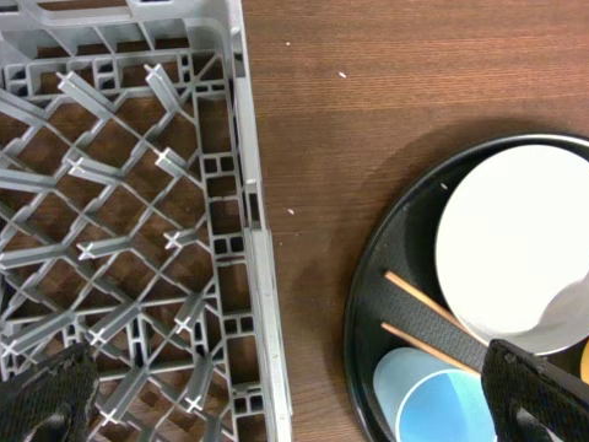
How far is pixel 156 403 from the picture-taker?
1.092ft

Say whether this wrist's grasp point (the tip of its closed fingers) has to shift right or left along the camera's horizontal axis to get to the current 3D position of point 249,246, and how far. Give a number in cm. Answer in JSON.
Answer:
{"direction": "left", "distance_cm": 2.8}

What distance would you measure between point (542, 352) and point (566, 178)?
159mm

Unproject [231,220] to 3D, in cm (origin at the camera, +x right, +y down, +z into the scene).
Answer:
(-5.4, 0.0, 33.8)

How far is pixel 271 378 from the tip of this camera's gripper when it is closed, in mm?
167

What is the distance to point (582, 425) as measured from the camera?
6.4 cm

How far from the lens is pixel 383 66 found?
1.188 ft

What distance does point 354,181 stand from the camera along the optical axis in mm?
359

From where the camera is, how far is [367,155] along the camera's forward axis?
1.182 feet

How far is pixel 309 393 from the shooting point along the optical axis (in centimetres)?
35.4

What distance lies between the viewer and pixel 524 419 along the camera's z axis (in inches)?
3.23

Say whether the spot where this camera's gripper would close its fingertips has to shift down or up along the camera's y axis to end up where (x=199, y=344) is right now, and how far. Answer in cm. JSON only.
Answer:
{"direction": "down", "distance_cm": 6.8}

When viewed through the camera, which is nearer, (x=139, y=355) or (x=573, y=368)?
(x=139, y=355)

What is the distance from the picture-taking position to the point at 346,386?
344 mm

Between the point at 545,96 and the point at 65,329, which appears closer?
the point at 65,329

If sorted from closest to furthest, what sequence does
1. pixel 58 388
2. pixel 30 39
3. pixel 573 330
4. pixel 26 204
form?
pixel 58 388 < pixel 30 39 < pixel 26 204 < pixel 573 330

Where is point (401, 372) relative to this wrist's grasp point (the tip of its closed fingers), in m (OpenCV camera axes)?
(0.084, 0.083, 0.212)

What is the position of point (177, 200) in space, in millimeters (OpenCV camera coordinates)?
(-99, -17, 335)

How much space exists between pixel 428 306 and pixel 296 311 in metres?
0.121

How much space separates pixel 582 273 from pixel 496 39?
0.234 meters

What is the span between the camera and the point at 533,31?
377mm

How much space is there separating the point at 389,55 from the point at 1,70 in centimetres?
32.6

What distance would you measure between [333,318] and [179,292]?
135mm

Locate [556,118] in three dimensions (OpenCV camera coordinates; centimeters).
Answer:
(25.1, -9.8, 37.9)

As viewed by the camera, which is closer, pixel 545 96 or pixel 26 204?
pixel 26 204

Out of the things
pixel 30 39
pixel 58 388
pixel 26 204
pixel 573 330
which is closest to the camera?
pixel 58 388
